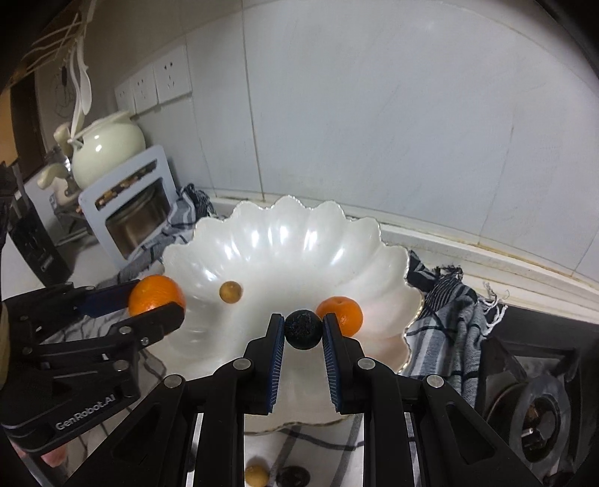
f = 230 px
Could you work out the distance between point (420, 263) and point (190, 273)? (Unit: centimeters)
Around 29.9 cm.
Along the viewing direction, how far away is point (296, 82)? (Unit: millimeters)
221 mm from the camera.
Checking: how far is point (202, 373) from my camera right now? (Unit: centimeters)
Looks like 18.5 cm.
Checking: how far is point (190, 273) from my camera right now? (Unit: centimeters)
It's 26.3 cm away.
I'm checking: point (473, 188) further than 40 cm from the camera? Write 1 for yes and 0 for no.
0
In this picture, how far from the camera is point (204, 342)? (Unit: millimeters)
223 mm.
